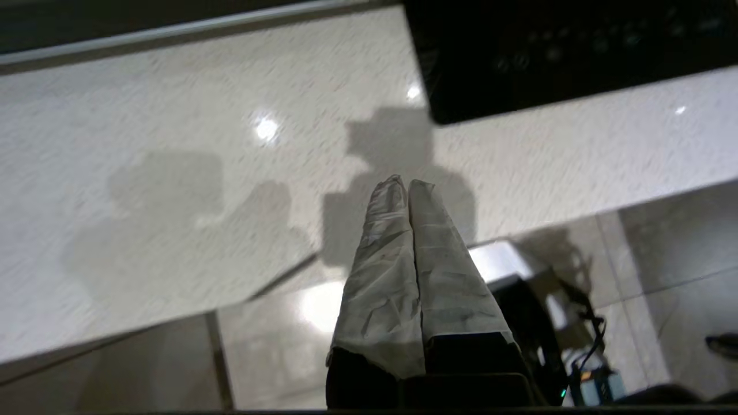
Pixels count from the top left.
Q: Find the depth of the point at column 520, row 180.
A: 31.7 cm
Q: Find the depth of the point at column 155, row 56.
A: 31.1 cm
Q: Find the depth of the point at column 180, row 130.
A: 30.7 cm
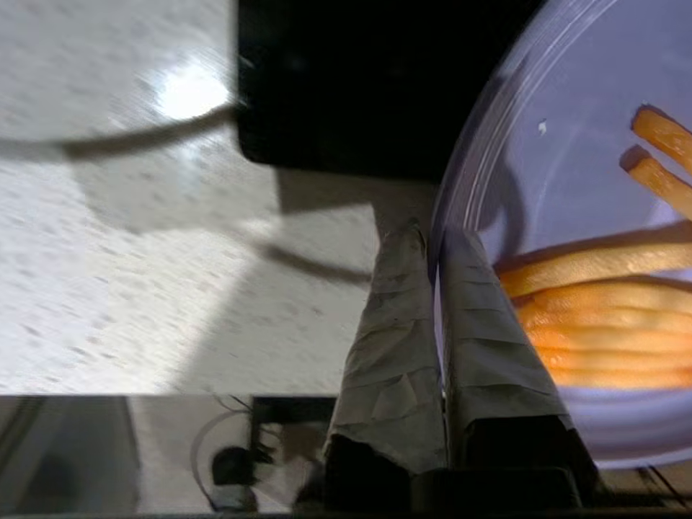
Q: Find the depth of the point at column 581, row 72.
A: 12.0 cm
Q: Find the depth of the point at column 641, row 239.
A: 14.7 cm
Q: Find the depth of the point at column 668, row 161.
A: 13.5 cm
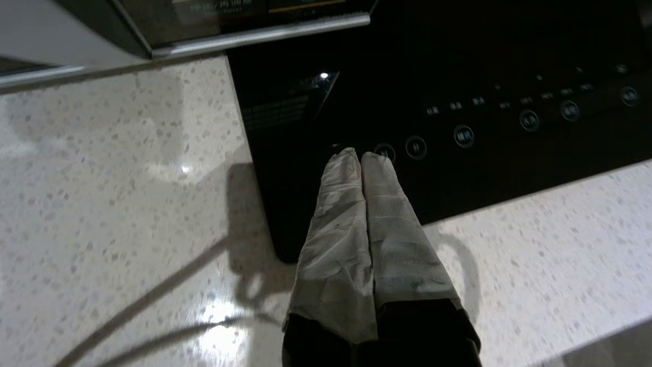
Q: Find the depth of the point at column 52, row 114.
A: 18.2 cm
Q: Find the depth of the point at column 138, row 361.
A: 18.1 cm
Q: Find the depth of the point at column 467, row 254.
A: 20.9 cm
